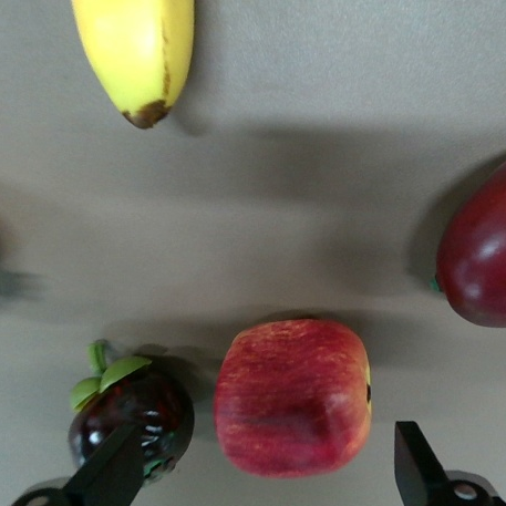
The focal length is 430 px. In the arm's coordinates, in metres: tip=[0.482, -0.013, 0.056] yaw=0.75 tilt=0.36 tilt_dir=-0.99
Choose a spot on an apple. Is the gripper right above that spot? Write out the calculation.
Apple: at (292, 384)
Spot straight below the gripper: (272, 420)
Error right in the image ≈ 0.007 m
Error up in the image ≈ 0.012 m
Image right, in the arm's axes = (cos(yaw), sin(yaw)) = (cos(0.75), sin(0.75)) = (0.732, 0.682)
Image up, in the arm's axes = (-sin(yaw), cos(yaw)) = (-0.682, 0.732)
Move = error right * image right + error up * image up = 0.007 * (0.732, 0.682) + 0.012 * (-0.682, 0.732) = (-0.003, 0.014) m
Target = tip + move = (0.482, -0.013) + (-0.003, 0.014) = (0.479, 0.001) m
Distance to move = sqrt((-0.003)^2 + 0.014^2) = 0.014 m
Lined up (within 0.02 m)? 0.014 < 0.02, so yes
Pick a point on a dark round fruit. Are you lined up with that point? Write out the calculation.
Dark round fruit: at (145, 399)
Spot straight below the gripper: (272, 420)
Error right in the image ≈ -0.064 m
Error up in the image ≈ -0.013 m, after correcting for the viewing angle (in raw pixels, the point is above the landing spot)
Image right, in the arm's axes = (cos(yaw), sin(yaw)) = (cos(0.75), sin(0.75)) = (0.732, 0.682)
Image up, in the arm's axes = (-sin(yaw), cos(yaw)) = (-0.682, 0.732)
Move = error right * image right + error up * image up = -0.064 * (0.732, 0.682) + (-0.013) * (-0.682, 0.732) = (-0.038, -0.053) m
Target = tip + move = (0.482, -0.013) + (-0.038, -0.053) = (0.444, -0.066) m
Distance to move = sqrt((-0.038)^2 + (-0.053)^2) = 0.065 m
Lined up (within 0.02 m)? 0.065 >= 0.02, so no
